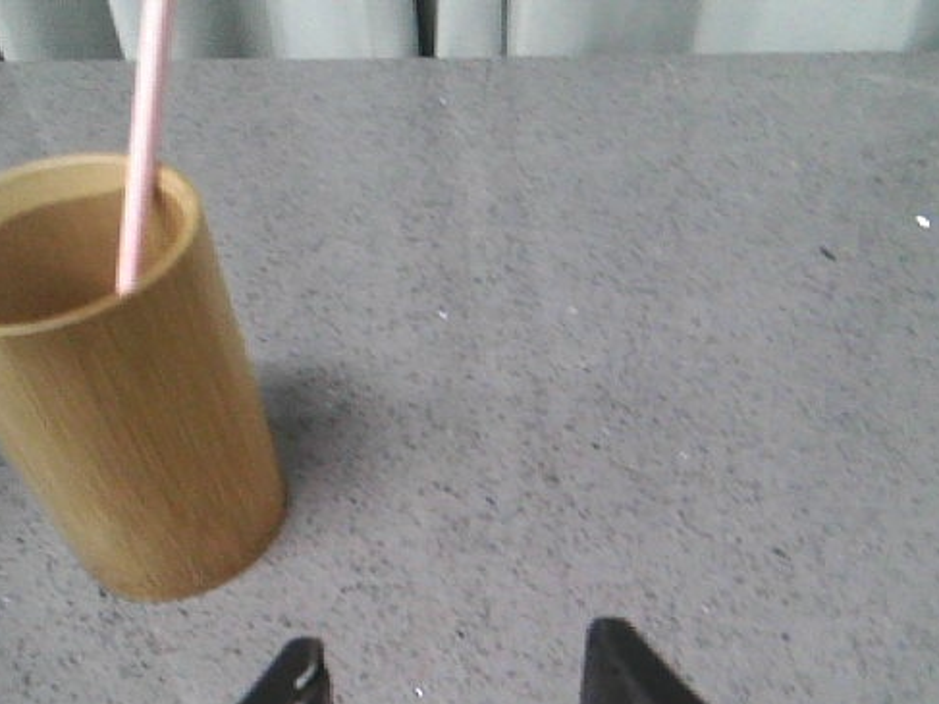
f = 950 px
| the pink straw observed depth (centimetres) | 27.5 |
